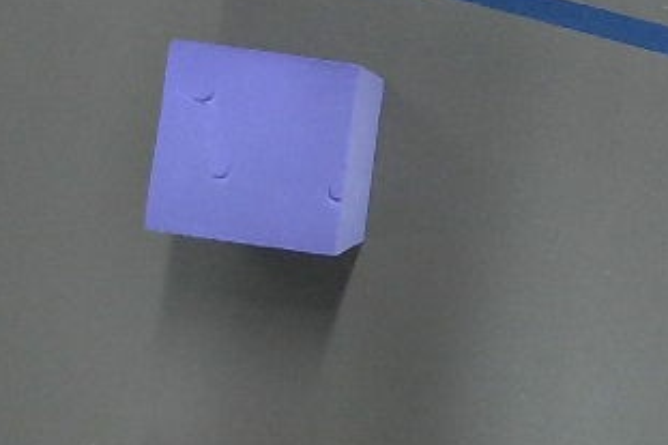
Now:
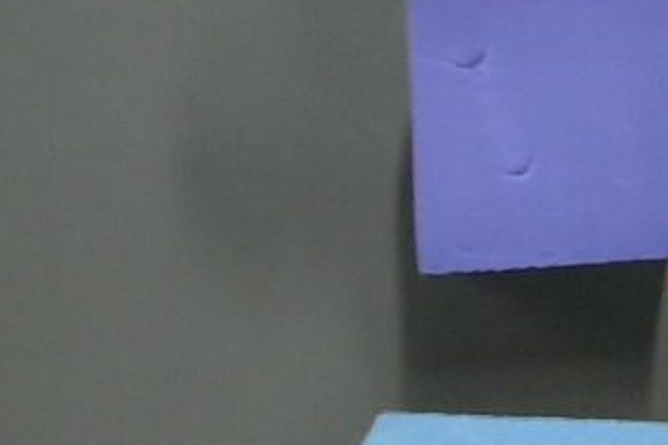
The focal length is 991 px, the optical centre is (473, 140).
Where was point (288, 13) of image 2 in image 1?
[132, 19]
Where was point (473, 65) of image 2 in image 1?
[204, 101]
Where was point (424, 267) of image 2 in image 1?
[149, 226]
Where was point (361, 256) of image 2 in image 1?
hidden
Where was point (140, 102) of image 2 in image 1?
[17, 61]
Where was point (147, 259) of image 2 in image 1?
[3, 172]
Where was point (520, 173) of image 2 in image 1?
[220, 178]
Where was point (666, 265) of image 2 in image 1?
[360, 249]
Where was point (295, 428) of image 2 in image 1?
[84, 308]
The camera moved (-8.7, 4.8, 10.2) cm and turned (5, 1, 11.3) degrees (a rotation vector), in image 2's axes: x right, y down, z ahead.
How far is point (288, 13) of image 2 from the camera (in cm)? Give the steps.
In image 1: (132, 19)
Lens distortion: small
With the camera's turn undone = (132, 19) rotated by (-5, -1, -11.3) degrees = (105, 176)
Parallax in x = 105 - 288 = -183 px
Pixels from centre = 105 - 473 = -368 px
Depth = (focal length * move right - pixels from centre * move ahead) / parallax = (991 * (-8.7) - (-368) * 10.2) / (-183) = (-8621.7 - (-3753.6)) / (-183) = -4868.1 / (-183) = 26.6 cm
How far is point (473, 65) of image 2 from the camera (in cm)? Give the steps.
In image 1: (204, 101)
Lens distortion: small
With the camera's turn undone = (204, 101) rotated by (-5, -1, -11.3) degrees = (191, 243)
Parallax in x = 191 - 473 = -282 px
Pixels from centre = 191 - 473 = -282 px
Depth = (focal length * move right - pixels from centre * move ahead) / parallax = (991 * (-8.7) - (-282) * 10.2) / (-282) = (-8621.7 - (-2876.4)) / (-282) = -5745.3 / (-282) = 20.4 cm
